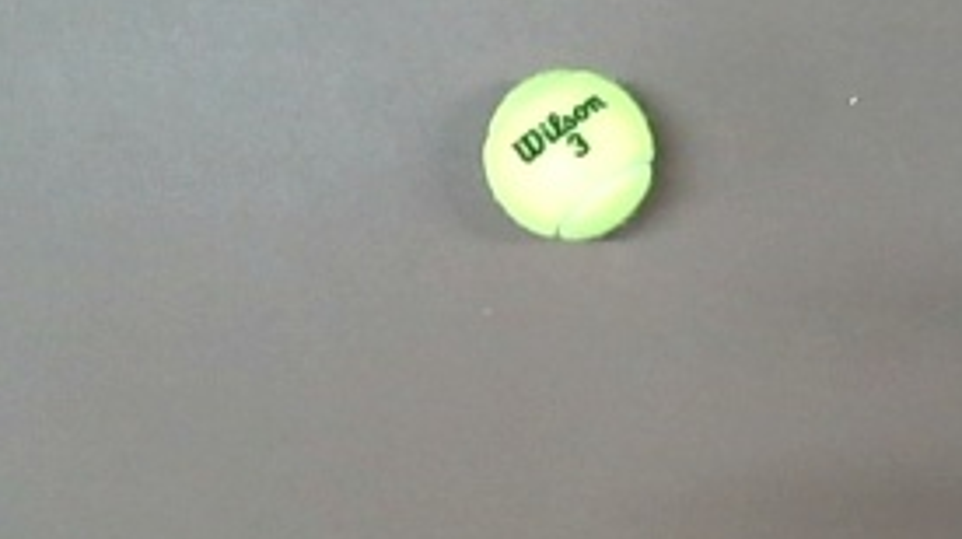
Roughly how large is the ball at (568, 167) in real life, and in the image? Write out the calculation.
Actual span ≈ 6.6 cm
Opposite edges: (568, 71), (568, 239)
Apparent span = 239 − 71 = 168 px
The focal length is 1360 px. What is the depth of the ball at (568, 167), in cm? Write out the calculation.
Depth = focal length × actual span ÷ apparent span = 1360 × 6.6 ÷ 168 = 53.4 cm
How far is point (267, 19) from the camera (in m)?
0.58
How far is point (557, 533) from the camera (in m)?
0.62
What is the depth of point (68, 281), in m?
0.60
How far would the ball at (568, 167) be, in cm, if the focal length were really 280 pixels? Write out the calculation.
Depth = focal length × actual span ÷ apparent span = 280 × 6.6 ÷ 168 = 11.0 cm
